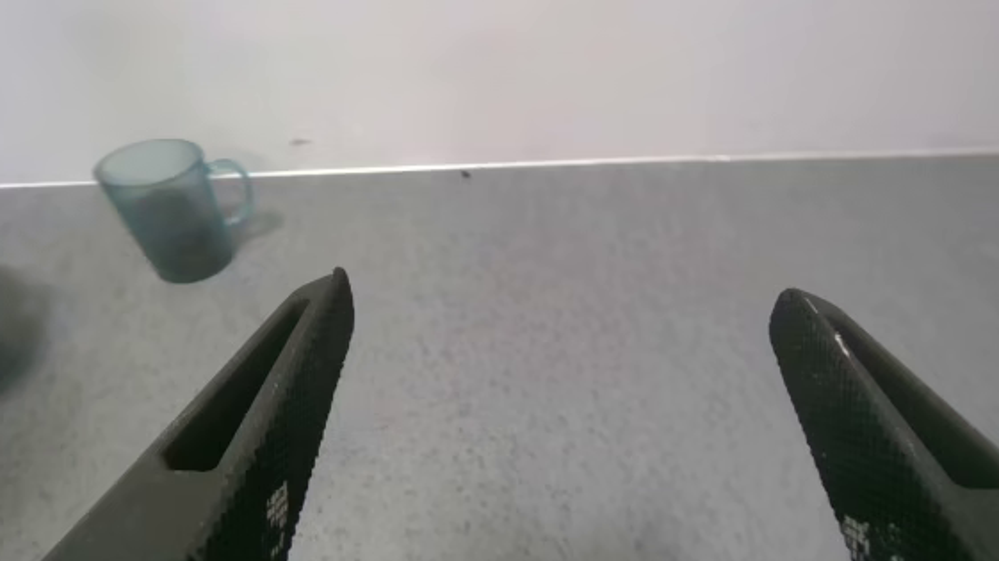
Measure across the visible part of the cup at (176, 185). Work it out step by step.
Actual size ≈ 13.1 cm
Edge pixels: (148, 141), (227, 264)
Size in the image = √((227 − 148)² + (264 − 141)²) = 146 px
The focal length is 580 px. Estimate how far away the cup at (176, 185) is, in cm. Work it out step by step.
Distance from the camera = focal length × actual size ÷ size in the image = 580 × 13.1 ÷ 146 = 52.0 cm
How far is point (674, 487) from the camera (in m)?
0.402
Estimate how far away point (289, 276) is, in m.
0.558
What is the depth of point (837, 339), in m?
0.101
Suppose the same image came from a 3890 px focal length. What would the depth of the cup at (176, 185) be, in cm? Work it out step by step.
Distance from the camera = focal length × actual size ÷ size in the image = 3890 × 13.1 ÷ 146 = 349.0 cm
